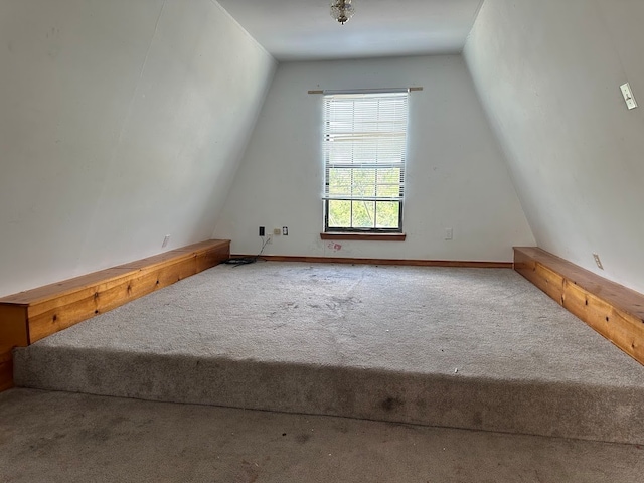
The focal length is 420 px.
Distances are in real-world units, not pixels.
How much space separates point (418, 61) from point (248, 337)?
3308mm

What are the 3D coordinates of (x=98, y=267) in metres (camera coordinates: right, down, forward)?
(-1.56, 0.18, 2.97)

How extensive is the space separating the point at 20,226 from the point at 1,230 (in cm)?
11

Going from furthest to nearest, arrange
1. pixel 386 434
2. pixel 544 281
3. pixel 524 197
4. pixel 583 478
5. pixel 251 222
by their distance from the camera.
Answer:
pixel 251 222 > pixel 524 197 > pixel 544 281 > pixel 386 434 > pixel 583 478

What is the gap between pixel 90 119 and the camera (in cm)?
226

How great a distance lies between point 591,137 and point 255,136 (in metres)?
3.26

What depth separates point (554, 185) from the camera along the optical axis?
3039 mm

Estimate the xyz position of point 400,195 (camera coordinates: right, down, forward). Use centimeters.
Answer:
(83, -48, 445)

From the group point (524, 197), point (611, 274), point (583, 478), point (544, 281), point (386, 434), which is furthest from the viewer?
point (524, 197)

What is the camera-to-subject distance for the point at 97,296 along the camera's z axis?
2.66 m

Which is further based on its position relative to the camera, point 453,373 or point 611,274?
point 611,274

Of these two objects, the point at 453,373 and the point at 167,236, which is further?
the point at 167,236

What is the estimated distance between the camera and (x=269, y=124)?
458cm

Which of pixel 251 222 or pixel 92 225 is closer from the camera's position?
pixel 92 225

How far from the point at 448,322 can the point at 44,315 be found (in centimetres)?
227

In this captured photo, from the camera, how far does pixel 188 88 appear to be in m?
3.00

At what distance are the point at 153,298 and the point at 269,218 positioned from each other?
6.11 feet

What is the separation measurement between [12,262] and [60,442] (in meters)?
1.04

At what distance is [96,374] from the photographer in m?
2.09

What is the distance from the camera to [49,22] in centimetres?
175

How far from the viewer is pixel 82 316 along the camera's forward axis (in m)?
2.53

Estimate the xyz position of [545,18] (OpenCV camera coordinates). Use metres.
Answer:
(1.14, -1.13, 2.16)

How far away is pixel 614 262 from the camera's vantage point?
260 cm
